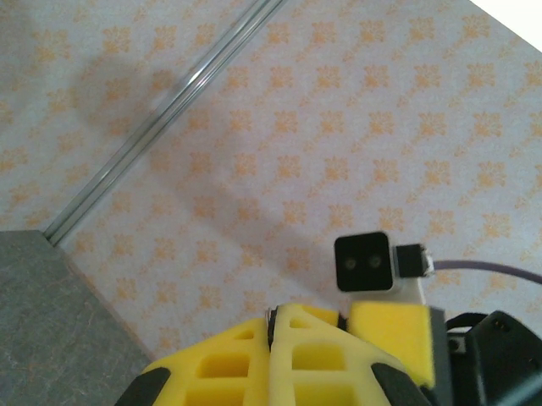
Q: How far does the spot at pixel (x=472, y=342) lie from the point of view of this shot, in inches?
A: Roughly 7.4 inches.
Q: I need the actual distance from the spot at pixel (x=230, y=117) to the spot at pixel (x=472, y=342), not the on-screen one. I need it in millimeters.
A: 606 millimeters or so.
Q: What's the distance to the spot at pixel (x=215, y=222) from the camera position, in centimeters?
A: Around 69.4 centimeters.
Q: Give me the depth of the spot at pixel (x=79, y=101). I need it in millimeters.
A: About 534 millimeters.
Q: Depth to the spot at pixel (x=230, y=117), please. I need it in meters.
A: Estimated at 0.699 meters.
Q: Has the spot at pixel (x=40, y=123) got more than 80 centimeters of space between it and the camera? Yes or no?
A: no
